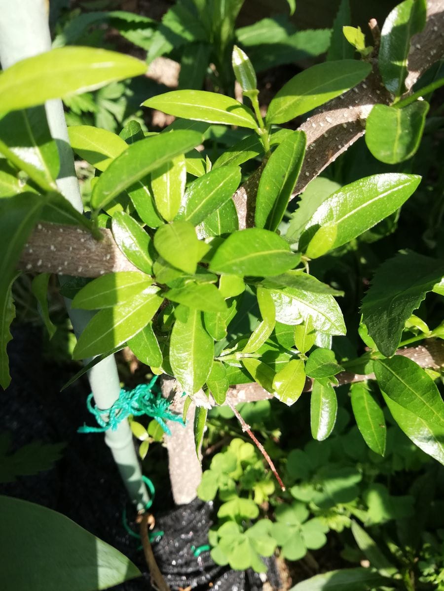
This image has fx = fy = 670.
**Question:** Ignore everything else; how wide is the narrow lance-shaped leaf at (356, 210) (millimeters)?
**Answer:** About 30 millimeters across.

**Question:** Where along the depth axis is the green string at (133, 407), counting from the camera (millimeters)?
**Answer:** Estimated at 639 millimeters.

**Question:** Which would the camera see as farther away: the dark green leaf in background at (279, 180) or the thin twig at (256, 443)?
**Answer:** It would be the thin twig.

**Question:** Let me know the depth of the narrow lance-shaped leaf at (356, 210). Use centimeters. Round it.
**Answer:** 41 centimeters.

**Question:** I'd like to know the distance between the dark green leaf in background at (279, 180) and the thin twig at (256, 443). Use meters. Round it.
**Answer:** Approximately 0.20 meters.

